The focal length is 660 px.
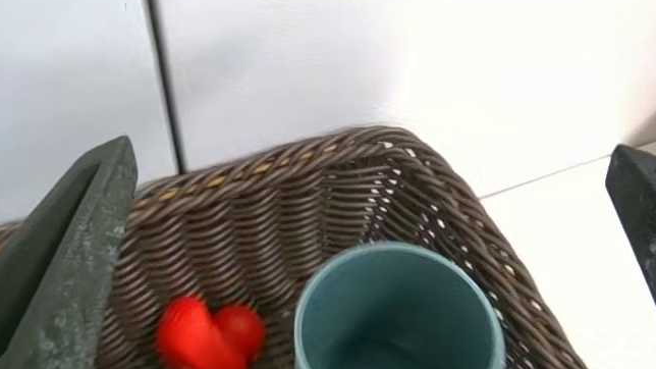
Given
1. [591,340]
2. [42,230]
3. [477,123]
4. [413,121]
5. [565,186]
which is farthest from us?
[565,186]

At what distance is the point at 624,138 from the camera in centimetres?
43.5

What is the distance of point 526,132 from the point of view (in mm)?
374

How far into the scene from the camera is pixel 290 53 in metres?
0.248

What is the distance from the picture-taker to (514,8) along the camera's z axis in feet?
0.915

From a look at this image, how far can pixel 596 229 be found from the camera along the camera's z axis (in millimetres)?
413

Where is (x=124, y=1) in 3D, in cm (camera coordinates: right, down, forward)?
(-6.3, -5.7, 20.3)

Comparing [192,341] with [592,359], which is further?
[592,359]

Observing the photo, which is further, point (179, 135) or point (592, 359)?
point (592, 359)

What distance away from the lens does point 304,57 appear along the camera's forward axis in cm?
25.3

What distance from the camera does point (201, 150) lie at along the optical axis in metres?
0.273

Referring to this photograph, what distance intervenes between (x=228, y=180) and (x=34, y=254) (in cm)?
18.8

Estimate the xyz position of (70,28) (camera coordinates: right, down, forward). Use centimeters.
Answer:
(-8.0, -4.9, 20.2)

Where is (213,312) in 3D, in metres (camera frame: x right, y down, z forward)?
(-0.059, 0.065, 0.338)

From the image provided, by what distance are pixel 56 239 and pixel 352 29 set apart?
0.580ft

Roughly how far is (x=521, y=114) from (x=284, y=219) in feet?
0.468

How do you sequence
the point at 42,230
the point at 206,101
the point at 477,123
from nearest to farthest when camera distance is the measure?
the point at 42,230, the point at 206,101, the point at 477,123

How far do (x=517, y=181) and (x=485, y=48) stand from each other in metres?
0.155

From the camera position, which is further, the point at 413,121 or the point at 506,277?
the point at 413,121

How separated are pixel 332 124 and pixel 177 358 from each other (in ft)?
0.425

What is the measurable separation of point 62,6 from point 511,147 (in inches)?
10.46

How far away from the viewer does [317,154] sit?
28.9 centimetres

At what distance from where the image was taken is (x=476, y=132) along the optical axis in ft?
1.156
